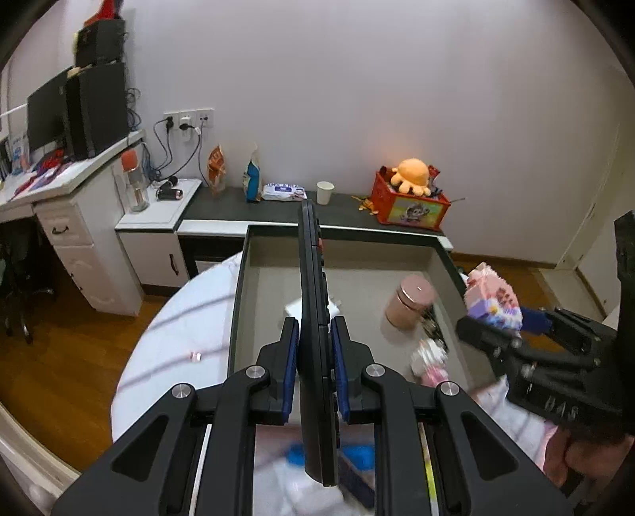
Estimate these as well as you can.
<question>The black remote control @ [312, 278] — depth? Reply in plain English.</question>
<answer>From the lens, the black remote control @ [312, 278] is about 114 mm away.</answer>
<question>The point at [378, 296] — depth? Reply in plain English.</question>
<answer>From the lens, the point at [378, 296] is about 317 mm away.</answer>
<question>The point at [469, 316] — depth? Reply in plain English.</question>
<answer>From the lens, the point at [469, 316] is about 132 mm away.</answer>
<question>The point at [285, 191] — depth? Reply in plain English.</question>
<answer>From the lens, the point at [285, 191] is about 1060 mm away.</answer>
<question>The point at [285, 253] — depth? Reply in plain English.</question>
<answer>From the lens, the point at [285, 253] is about 332 mm away.</answer>
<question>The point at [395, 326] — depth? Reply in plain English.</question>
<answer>From the lens, the point at [395, 326] is about 284 mm away.</answer>
